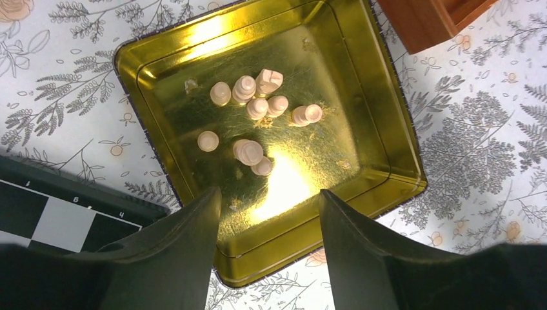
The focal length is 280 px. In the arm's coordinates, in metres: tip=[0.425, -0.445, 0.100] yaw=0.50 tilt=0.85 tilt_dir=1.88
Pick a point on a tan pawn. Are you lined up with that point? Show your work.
Tan pawn: pixel (244, 90)
Going straight down, the gripper lands at: (251, 176)
Gap right in the picture ≈ -0.010 m
Gap up in the picture ≈ 0.063 m
Picture right, in the arm's axes = (cos(yaw), sin(yaw)) = (cos(0.50), sin(0.50)) = (0.878, 0.479)
Picture up, in the arm's axes = (-sin(yaw), cos(yaw)) = (-0.479, 0.878)
Move = gap right · picture right + gap up · picture up = -0.010 · (0.878, 0.479) + 0.063 · (-0.479, 0.878) = (-0.039, 0.051) m
Target = tip + move = (0.425, -0.445) + (-0.039, 0.051) = (0.386, -0.394) m
Distance to move = √((-0.039)² + 0.051²) = 0.064 m
Lined up (within 0.02 m)? 0.064 ≥ 0.02, so no
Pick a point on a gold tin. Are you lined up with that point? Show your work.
Gold tin: pixel (308, 39)
Going straight down, the gripper lands at: (251, 176)
Gap right in the picture ≈ 0.047 m
Gap up in the picture ≈ 0.115 m
Picture right, in the arm's axes = (cos(yaw), sin(yaw)) = (cos(0.50), sin(0.50)) = (0.878, 0.479)
Picture up, in the arm's axes = (-sin(yaw), cos(yaw)) = (-0.479, 0.878)
Move = gap right · picture right + gap up · picture up = 0.047 · (0.878, 0.479) + 0.115 · (-0.479, 0.878) = (-0.014, 0.123) m
Target = tip + move = (0.425, -0.445) + (-0.014, 0.123) = (0.411, -0.322) m
Distance to move = √((-0.014)² + 0.123²) = 0.124 m
Lined up (within 0.02 m)? 0.124 ≥ 0.02, so no
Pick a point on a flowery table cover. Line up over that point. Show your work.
Flowery table cover: pixel (473, 81)
Going straight down, the gripper lands at: (251, 176)
Gap right in the picture ≈ 0.218 m
Gap up in the picture ≈ 0.091 m
Picture right, in the arm's axes = (cos(yaw), sin(yaw)) = (cos(0.50), sin(0.50)) = (0.878, 0.479)
Picture up, in the arm's axes = (-sin(yaw), cos(yaw)) = (-0.479, 0.878)
Move = gap right · picture right + gap up · picture up = 0.218 · (0.878, 0.479) + 0.091 · (-0.479, 0.878) = (0.148, 0.184) m
Target = tip + move = (0.425, -0.445) + (0.148, 0.184) = (0.573, -0.261) m
Distance to move = √(0.148² + 0.184²) = 0.236 m
Lined up before the move (within 0.02 m)? 0.236 ≥ 0.02, so no
